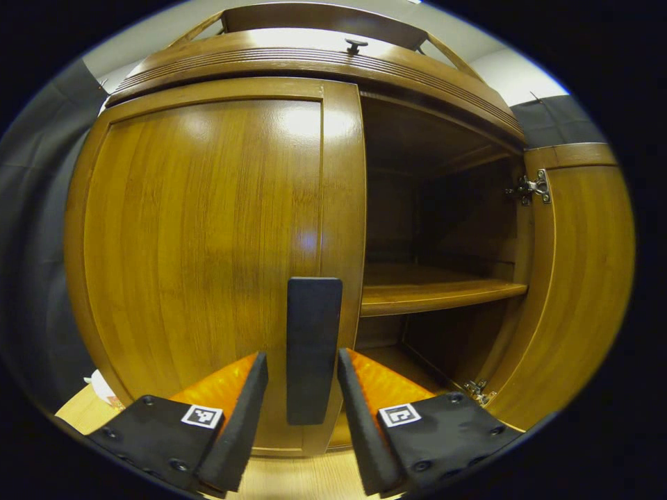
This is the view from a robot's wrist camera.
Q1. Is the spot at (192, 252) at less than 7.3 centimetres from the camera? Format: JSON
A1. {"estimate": false}

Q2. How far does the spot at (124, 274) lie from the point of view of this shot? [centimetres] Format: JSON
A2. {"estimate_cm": 12.0}

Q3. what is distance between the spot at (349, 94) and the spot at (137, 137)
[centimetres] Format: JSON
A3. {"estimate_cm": 19.1}

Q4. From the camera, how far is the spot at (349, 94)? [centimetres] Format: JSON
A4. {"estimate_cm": 15.0}

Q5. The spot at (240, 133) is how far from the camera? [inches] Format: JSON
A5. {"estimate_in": 5.4}

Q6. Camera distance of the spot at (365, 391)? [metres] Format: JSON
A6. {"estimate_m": 0.086}

